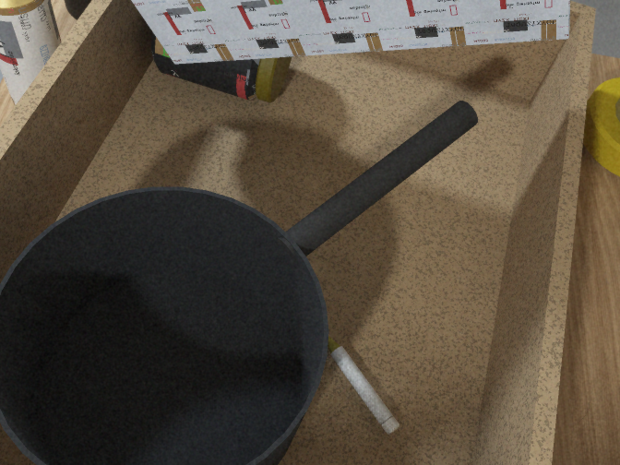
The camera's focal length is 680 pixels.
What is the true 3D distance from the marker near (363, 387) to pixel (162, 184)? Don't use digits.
Twenty-five centimetres
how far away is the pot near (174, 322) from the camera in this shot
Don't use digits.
Fifty-three centimetres
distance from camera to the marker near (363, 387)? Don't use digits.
Fifty-one centimetres
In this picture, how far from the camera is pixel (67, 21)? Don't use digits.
Sixty-nine centimetres
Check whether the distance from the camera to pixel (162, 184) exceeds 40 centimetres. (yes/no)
Yes
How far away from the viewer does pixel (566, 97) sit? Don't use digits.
Fifty-six centimetres
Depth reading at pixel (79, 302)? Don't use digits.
Fifty-two centimetres
